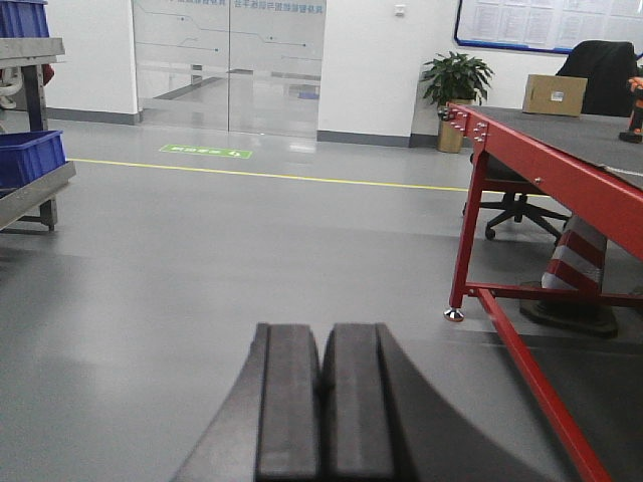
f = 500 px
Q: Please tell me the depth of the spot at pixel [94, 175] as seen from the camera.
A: The spot at pixel [94, 175] sits about 3.39 meters away.
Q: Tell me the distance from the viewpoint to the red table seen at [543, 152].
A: I'd say 1.34 meters.
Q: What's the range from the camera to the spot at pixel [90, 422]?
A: The spot at pixel [90, 422] sits about 1.33 meters away.
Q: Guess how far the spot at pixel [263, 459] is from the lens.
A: Around 0.08 meters.
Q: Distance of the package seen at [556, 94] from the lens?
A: Maybe 2.04 meters.
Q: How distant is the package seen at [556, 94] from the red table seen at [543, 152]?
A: They're about 0.86 meters apart.
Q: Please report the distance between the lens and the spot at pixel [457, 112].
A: That's 2.12 meters.
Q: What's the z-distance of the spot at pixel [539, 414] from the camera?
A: It's about 1.49 meters away.
